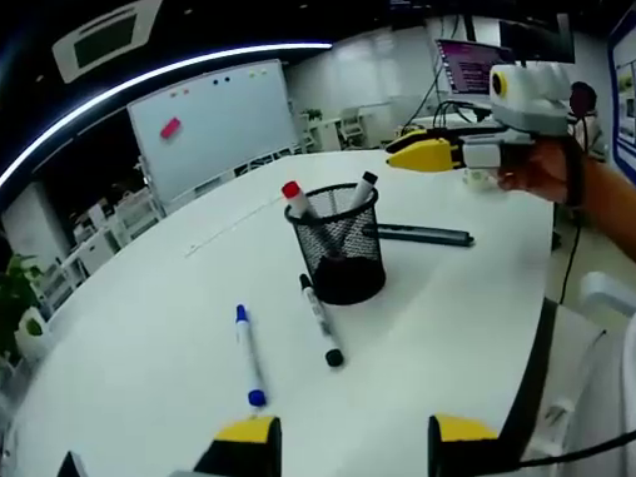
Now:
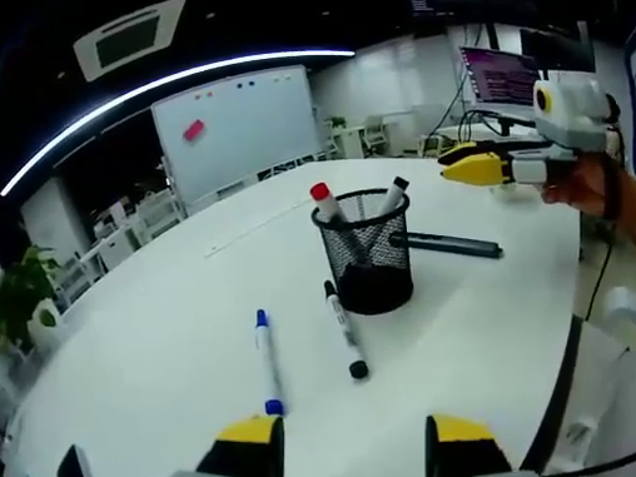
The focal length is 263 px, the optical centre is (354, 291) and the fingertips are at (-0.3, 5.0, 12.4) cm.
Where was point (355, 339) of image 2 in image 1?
[330, 329]
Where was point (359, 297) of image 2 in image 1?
[333, 288]
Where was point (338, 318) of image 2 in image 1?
[313, 309]
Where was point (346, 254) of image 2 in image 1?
[318, 248]
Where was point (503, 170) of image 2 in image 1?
[453, 155]
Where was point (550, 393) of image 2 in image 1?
[521, 377]
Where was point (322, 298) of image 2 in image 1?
[298, 291]
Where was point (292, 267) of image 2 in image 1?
[268, 261]
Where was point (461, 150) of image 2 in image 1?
[410, 137]
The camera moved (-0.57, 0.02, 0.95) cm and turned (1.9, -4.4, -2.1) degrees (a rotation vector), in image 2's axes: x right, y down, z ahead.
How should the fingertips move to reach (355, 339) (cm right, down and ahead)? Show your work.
In image 1: (330, 329)
Lens distortion: small
Without the rotation = (330, 329) rotated by (-1.9, 4.4, 2.1) degrees = (349, 337)
Disparity in x = 349 - 355 = -6 px, too small to triangulate
Depth by eye ~ 23.3 cm
Right of the camera = (x - centre x) * depth / focal length = (355 - 354) * 23.3 / 263 = 0.1 cm
Down from the camera = (y - centre y) * depth / focal length = (339 - 291) * 23.3 / 263 = 4.3 cm
From the fingertips = (right, down, depth) - fingertips = (0.1, 4.3, 23.3) - (-0.3, 5.0, 12.4) = (0.4, -0.7, 10.9) cm
Is that point where the fingertips would close? no
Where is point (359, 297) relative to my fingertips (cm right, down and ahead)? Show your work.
In image 1: (333, 288)
Lens distortion: small
Without the rotation = (333, 288) rotated by (-1.9, 4.4, 2.1) degrees = (353, 296)
Disparity in x = 353 - 359 = -6 px, too small to triangulate
Depth by eye ~ 24.4 cm
Right of the camera = (x - centre x) * depth / focal length = (359 - 354) * 24.4 / 263 = 0.5 cm
Down from the camera = (y - centre y) * depth / focal length = (297 - 291) * 24.4 / 263 = 0.6 cm
From the fingertips = (right, down, depth) - fingertips = (0.5, 0.6, 24.4) - (-0.3, 5.0, 12.4) = (0.8, -4.4, 12.0) cm
Is that point where the fingertips would close? no
